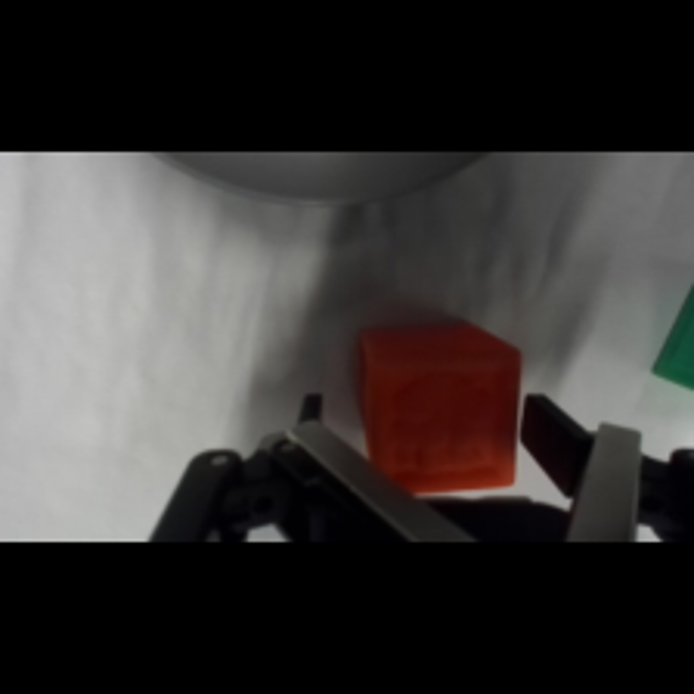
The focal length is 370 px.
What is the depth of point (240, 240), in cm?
16.9
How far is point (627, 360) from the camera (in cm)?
18.7
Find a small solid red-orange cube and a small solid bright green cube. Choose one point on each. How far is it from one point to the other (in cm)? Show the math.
Small solid red-orange cube: at (438, 407), depth ≈ 13.8 cm
Small solid bright green cube: at (676, 364), depth ≈ 17.9 cm
Difference across the image ≈ 12.5 cm
Depth difference = 17.9 - 13.8 = 4.1 cm
Straight-line distance = √(difference across the image² + depth difference²) = √(12.5² + 4.1²) = 13.2 cm
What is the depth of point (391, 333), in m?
0.17
